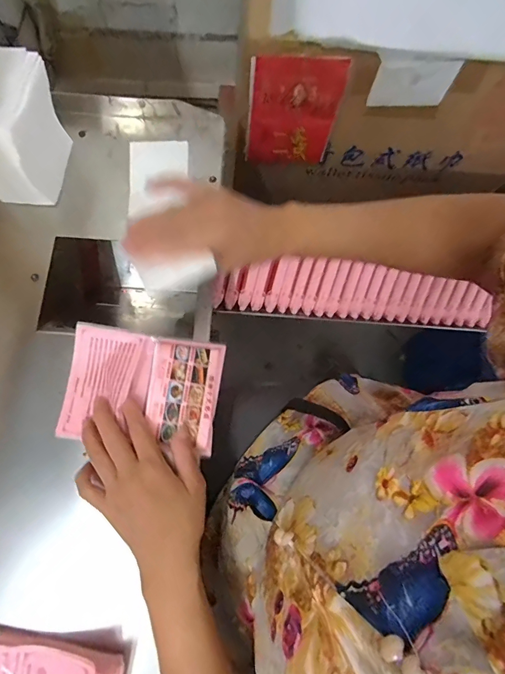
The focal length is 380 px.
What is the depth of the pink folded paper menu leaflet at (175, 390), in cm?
40.7
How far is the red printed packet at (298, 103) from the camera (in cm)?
56.0
